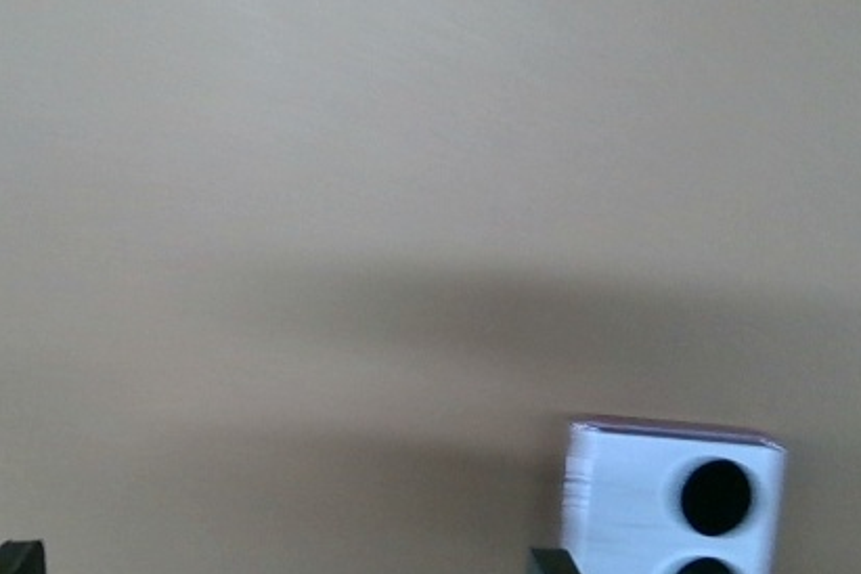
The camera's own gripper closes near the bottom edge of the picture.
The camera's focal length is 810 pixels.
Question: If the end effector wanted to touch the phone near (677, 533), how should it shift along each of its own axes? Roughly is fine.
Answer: right: 14 cm / down: 6 cm / forward: 14 cm

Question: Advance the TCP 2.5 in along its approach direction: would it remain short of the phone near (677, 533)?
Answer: yep

